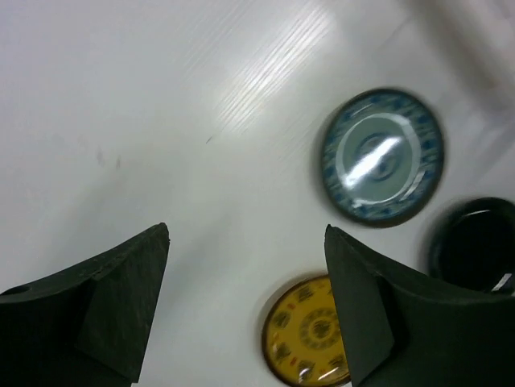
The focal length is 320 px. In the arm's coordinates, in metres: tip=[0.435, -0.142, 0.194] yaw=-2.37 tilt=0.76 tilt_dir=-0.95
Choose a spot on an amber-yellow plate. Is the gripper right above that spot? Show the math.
Amber-yellow plate: at (302, 346)
Spot straight below the gripper: (228, 191)
Error right in the picture ≈ 0.085 m
Error up in the picture ≈ -0.187 m
Picture right, in the arm's axes = (cos(yaw), sin(yaw)) = (cos(-2.37), sin(-2.37)) = (-0.717, -0.697)
Picture up, in the arm's axes = (-sin(yaw), cos(yaw)) = (0.697, -0.717)
Move = error right × picture right + error up × picture up = 0.085 × (-0.717, -0.697) + (-0.187) × (0.697, -0.717) = (-0.191, 0.075) m
Target = tip + move = (0.435, -0.142) + (-0.191, 0.075) = (0.244, -0.067) m
Length of the move = √((-0.191)² + 0.075²) = 0.205 m
Lined up (within 0.02 m)? 0.205 ≥ 0.02, so no
